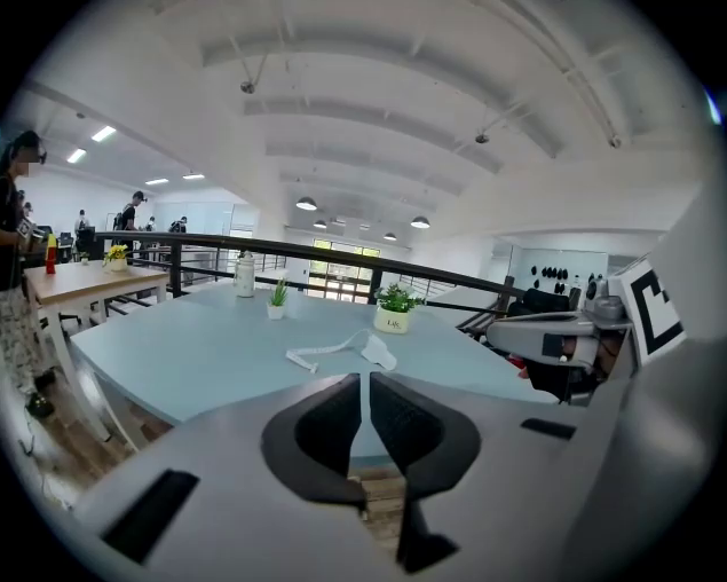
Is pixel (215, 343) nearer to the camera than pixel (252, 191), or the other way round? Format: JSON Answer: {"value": "pixel (215, 343)"}
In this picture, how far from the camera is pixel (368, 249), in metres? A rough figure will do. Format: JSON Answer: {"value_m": 6.4}
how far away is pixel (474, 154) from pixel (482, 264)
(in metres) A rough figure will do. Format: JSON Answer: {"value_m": 2.5}
